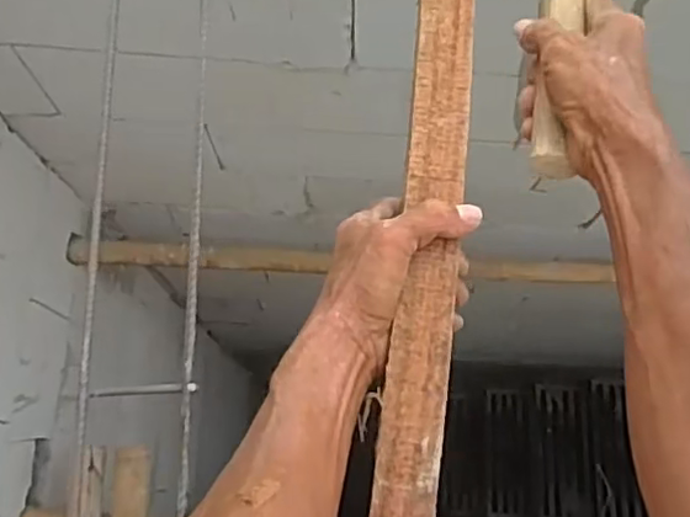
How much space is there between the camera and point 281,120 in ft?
4.483

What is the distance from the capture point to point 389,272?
0.419 meters

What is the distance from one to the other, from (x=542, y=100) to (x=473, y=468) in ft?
1.587

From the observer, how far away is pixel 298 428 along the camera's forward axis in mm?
378

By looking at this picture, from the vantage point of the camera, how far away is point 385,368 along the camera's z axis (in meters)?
0.428

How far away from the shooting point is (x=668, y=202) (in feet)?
1.183

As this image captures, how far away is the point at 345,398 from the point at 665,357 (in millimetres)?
167

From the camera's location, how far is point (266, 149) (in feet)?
4.637

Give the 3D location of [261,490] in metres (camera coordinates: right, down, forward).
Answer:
(-0.038, 0.109, 0.347)

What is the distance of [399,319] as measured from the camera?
42.8 centimetres

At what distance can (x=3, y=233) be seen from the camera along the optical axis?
1.282 meters

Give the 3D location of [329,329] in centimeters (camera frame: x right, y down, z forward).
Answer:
(-0.8, 4.0, 41.2)

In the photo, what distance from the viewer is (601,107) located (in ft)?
1.285

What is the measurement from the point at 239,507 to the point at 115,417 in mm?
1654

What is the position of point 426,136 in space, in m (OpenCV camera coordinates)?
(0.053, -0.078, 0.459)

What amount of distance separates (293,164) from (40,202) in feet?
1.617

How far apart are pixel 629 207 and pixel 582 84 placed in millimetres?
75
